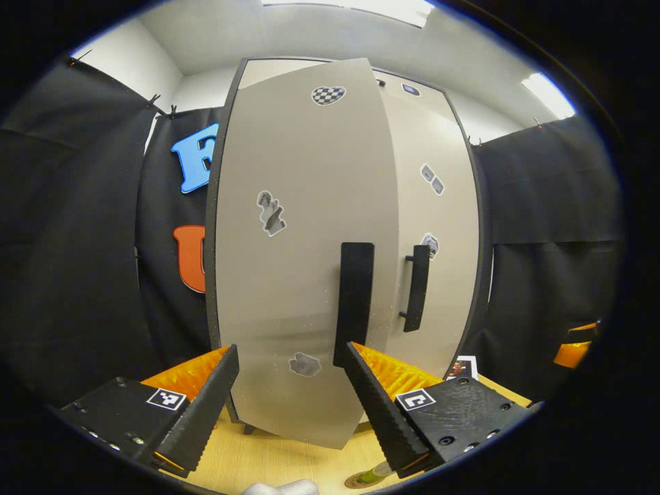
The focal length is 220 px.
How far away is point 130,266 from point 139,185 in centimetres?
39.1

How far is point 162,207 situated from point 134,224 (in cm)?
15.0

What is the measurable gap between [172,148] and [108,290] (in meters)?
0.734

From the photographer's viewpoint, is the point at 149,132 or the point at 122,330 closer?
the point at 122,330

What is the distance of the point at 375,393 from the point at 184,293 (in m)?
0.922

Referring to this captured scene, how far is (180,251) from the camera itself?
74.4cm

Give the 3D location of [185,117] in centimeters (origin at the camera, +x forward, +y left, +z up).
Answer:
(70.6, 65.0, 72.9)

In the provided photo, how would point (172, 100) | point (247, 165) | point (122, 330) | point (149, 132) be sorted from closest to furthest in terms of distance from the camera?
point (247, 165)
point (122, 330)
point (149, 132)
point (172, 100)

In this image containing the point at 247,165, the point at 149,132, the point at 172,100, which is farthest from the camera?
the point at 172,100

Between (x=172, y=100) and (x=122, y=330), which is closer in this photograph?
(x=122, y=330)

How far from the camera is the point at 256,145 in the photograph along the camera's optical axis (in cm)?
26.7

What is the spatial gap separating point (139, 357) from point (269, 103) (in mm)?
1033

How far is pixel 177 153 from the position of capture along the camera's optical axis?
720 mm

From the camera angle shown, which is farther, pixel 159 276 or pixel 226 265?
pixel 159 276

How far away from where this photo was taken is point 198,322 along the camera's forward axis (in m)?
0.773

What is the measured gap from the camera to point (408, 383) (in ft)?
0.293

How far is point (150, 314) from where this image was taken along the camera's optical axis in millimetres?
657

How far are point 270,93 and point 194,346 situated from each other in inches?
42.61

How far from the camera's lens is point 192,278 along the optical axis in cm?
76.2

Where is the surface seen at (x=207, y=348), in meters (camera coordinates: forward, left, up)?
(0.788, 0.538, -0.528)

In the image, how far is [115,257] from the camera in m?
0.496

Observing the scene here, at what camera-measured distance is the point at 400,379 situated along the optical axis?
0.095 meters

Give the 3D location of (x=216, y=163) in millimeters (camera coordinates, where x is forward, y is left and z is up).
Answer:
(279, 166, 148)
